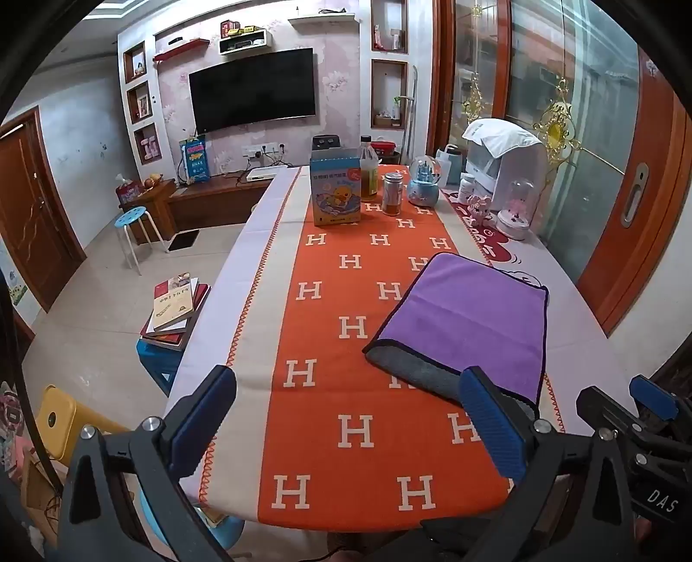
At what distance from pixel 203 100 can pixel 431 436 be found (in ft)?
8.719

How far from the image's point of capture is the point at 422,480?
0.257 meters

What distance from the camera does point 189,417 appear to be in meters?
0.071

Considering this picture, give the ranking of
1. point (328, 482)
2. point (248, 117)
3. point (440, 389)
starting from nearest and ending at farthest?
1. point (328, 482)
2. point (440, 389)
3. point (248, 117)

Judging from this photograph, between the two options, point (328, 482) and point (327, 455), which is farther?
point (327, 455)

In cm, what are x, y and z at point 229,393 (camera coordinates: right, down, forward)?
(-5.0, 4.3, 10.1)

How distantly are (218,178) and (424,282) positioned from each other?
234.6 centimetres

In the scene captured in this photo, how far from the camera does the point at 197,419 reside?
0.074 meters

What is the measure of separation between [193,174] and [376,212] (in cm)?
222.8

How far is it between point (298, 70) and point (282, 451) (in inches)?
93.29

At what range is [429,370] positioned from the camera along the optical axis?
35.3 cm

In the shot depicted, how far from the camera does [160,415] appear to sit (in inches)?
38.89

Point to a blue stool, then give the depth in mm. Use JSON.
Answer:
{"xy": [157, 357], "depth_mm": 690}

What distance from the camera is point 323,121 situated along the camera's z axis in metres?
1.930

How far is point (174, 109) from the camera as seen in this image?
1.649 m

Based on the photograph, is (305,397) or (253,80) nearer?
(305,397)

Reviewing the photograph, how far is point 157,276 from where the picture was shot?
5.647 feet

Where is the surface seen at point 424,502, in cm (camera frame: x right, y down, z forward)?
(9.4, 25.1, 23.4)
